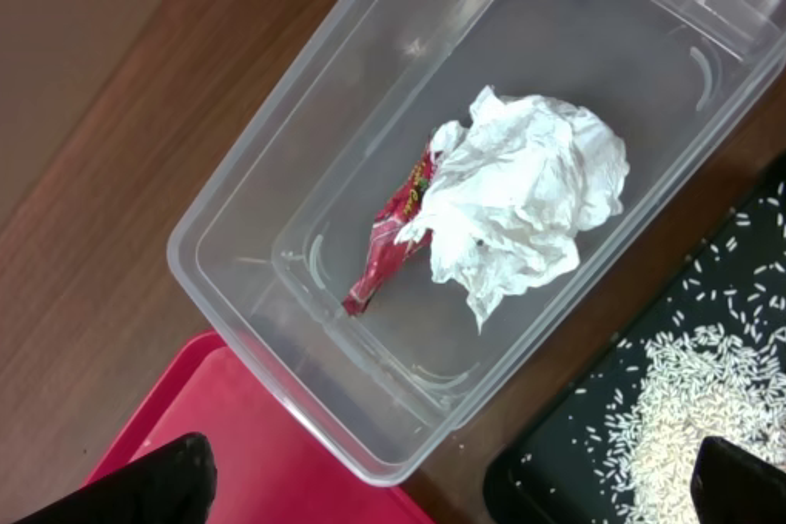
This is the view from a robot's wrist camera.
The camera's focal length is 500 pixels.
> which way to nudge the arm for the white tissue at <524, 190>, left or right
Right
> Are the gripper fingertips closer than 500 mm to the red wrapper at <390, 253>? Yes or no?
Yes
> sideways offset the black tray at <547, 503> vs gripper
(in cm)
5.9 cm right
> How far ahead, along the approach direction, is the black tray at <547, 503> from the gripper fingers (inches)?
About 6.1 in
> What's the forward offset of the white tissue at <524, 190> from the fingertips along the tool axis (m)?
About 0.216 m
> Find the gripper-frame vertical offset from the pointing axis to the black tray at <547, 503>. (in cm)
18.9 cm down
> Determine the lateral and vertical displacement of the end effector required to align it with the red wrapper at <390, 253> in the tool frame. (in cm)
4.2 cm left; 5.2 cm down
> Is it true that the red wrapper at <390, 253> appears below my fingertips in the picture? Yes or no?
No
